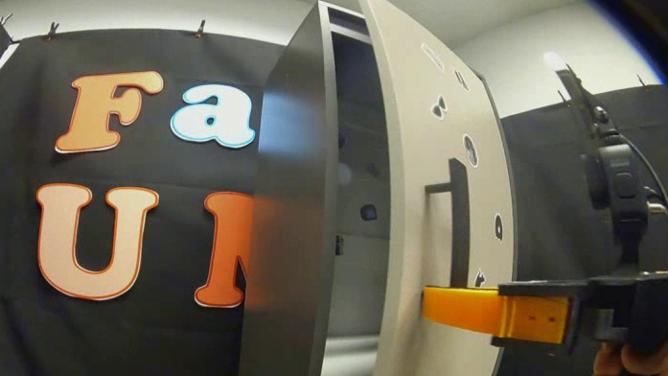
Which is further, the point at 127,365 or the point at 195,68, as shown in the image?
the point at 195,68

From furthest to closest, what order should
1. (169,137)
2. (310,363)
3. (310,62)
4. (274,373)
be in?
(169,137)
(310,62)
(274,373)
(310,363)

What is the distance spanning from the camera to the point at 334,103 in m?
0.36

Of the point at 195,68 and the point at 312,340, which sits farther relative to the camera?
the point at 195,68

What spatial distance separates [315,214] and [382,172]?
0.46m

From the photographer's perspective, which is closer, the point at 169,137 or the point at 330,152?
the point at 330,152

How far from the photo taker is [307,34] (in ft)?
1.50

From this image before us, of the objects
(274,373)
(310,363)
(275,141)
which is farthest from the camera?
(275,141)

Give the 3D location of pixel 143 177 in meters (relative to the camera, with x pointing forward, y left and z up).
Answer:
(0.636, 0.449, 0.047)

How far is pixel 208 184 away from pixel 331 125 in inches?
18.65

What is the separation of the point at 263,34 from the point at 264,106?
1.910ft

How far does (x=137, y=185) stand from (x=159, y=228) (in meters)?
0.14

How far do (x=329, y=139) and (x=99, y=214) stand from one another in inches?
22.95

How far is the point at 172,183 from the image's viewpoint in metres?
0.66

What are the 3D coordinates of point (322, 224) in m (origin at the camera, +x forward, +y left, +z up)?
(0.312, 0.012, -0.043)

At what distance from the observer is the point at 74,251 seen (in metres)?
0.50

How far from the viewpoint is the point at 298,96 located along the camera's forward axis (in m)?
0.45

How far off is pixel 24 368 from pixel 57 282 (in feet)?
1.06

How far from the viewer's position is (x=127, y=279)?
1.772 feet

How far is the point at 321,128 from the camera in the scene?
35.8cm

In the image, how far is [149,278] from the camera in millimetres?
565

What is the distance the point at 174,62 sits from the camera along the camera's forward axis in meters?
0.80

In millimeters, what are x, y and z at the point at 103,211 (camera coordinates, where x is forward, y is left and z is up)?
(564, 525, -38)
